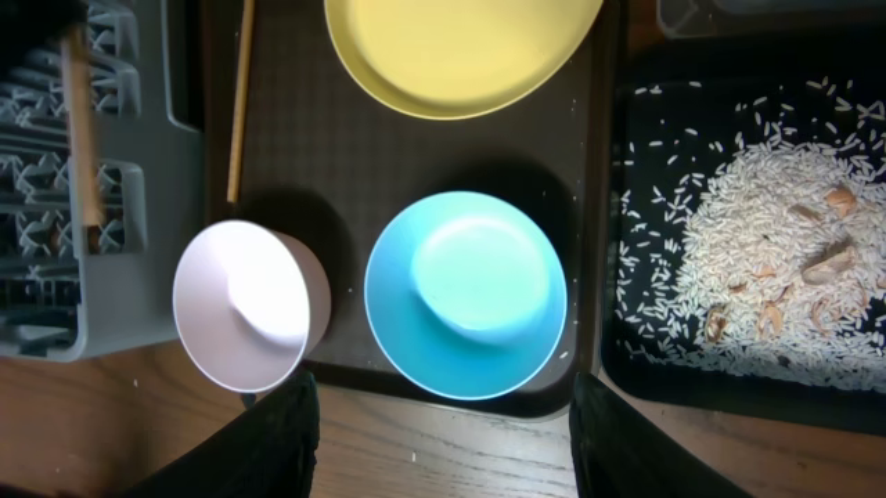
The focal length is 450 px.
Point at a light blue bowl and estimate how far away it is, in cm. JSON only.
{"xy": [465, 281], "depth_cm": 29.8}
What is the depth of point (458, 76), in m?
0.29
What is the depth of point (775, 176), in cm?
24.3
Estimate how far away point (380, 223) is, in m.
0.32
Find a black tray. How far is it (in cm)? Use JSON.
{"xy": [346, 159], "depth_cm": 32.8}
